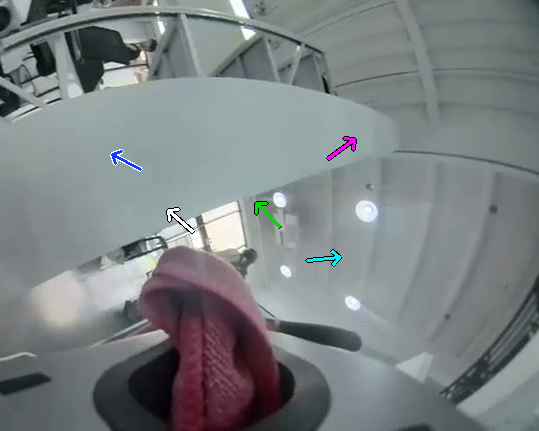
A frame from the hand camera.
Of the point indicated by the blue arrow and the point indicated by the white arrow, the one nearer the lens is the point indicated by the blue arrow.
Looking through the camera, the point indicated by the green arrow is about 754.1 cm away.
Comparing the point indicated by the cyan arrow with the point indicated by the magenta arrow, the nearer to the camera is the point indicated by the magenta arrow.
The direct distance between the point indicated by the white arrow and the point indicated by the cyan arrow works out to 668.4 cm.
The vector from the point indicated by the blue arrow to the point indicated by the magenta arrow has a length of 88.4 cm.
